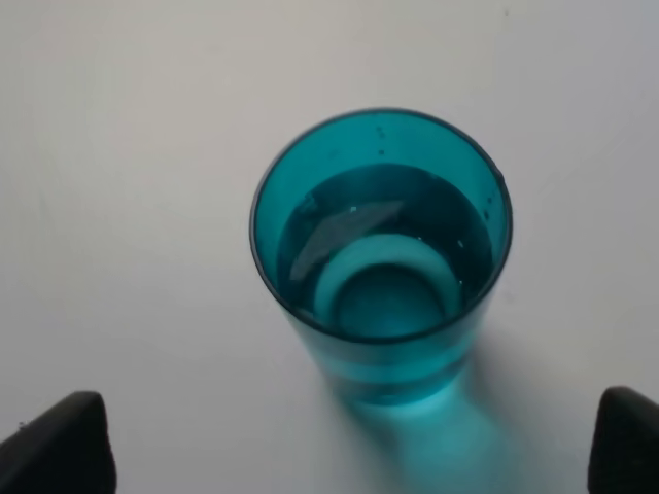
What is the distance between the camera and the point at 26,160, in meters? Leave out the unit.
0.305
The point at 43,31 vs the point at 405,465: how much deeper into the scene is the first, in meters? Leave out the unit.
0.111
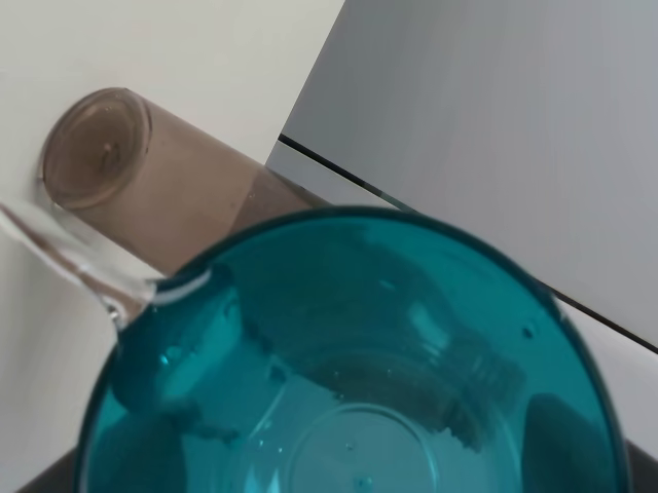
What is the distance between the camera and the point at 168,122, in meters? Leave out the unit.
0.280
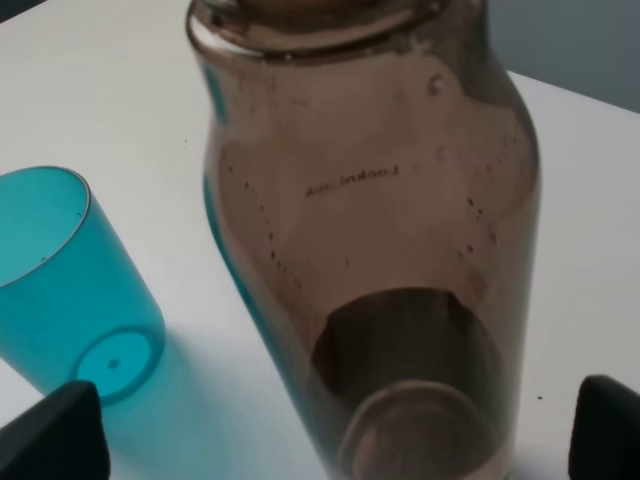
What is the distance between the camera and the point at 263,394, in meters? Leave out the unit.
0.270
